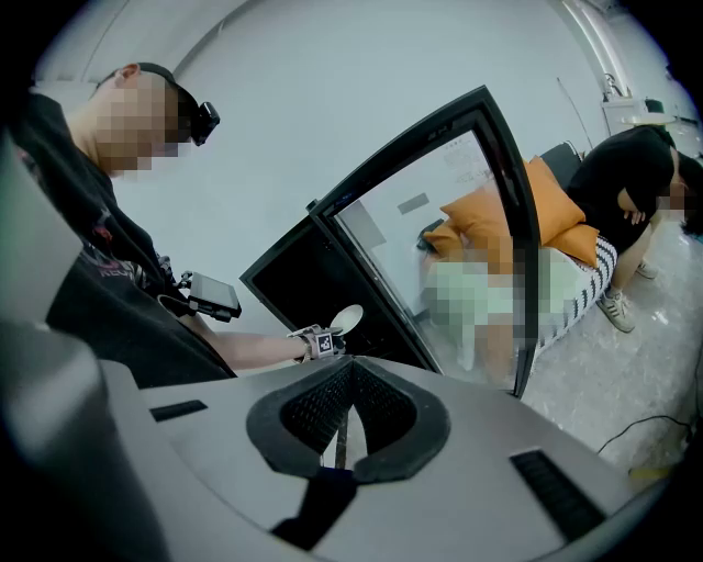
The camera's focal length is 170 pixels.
[request] Looking at this photo, what's the depth of pixel 471,156 (mm)? Roughly is fine. Tell me briefly.
[reply] 175 mm or so.
[request] Along the camera's viewing axis, how much farther is pixel 258,250 than pixel 301,131 (mm)? Roughly is fine. Tell me briefly.
[reply] Roughly 186 mm farther from the camera.
[request] Can you measure pixel 404,304 to pixel 466,158 (mm)? Roughly is fine. Tell me briefly.
[reply] ~375 mm
[request] distance camera pixel 449,216
Answer in mm. Roughly is fine. Tell me briefly.
[reply] 264 mm, roughly.
[request] What's the distance to pixel 232,208 from the camera position (mm)? Roughly is fine. Tell me briefly.
[reply] About 692 mm.
[request] Is pixel 404,304 in front of pixel 466,158, as seen from the camera? Write 1 for yes and 0 for no.
[reply] 0
[request] Please give distance of pixel 258,250 from pixel 471,156. Answer in mm. Roughly is fine. Tell me briefly.
[reply] That's roughly 904 mm.
